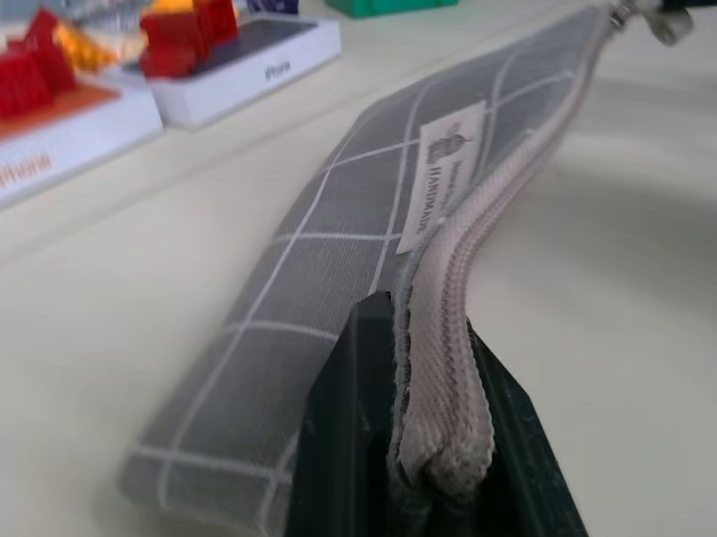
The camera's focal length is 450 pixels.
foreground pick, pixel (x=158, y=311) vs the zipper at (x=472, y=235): the zipper at (x=472, y=235)
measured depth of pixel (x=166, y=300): 0.169 meters
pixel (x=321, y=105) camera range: 0.316 meters
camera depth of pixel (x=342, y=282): 0.127 meters
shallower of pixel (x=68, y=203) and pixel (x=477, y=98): pixel (x=477, y=98)
